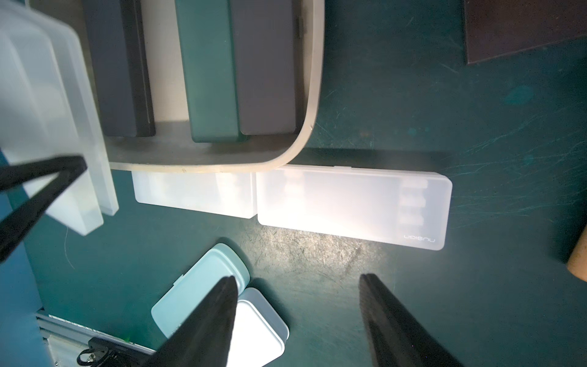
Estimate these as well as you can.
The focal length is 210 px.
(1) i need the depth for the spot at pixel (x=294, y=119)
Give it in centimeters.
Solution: 20.6 cm
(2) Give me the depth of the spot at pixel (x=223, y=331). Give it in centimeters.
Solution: 8.4 cm
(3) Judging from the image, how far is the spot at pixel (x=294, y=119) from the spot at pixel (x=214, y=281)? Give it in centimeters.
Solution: 24.3 cm
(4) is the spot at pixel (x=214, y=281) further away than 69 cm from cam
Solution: nope
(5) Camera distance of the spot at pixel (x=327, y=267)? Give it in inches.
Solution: 10.2 in
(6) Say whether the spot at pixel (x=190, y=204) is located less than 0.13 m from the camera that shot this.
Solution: nope
